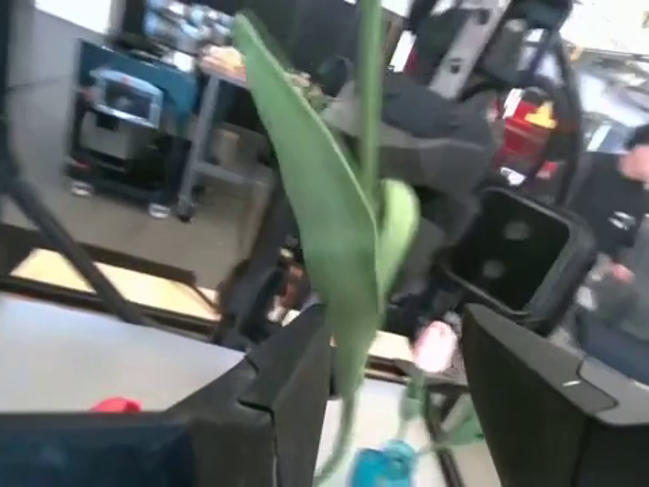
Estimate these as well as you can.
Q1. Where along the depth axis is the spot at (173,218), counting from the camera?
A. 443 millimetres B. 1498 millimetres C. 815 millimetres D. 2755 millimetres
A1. D

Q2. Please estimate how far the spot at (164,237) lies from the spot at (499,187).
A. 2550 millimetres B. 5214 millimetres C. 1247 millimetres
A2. A

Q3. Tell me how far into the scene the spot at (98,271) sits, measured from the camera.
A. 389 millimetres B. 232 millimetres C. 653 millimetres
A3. C

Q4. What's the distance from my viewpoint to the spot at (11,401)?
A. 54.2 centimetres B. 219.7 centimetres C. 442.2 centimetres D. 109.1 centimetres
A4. A

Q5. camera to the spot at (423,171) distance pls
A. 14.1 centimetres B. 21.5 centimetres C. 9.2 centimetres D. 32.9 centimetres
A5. A

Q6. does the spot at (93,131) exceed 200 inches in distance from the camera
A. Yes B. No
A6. B

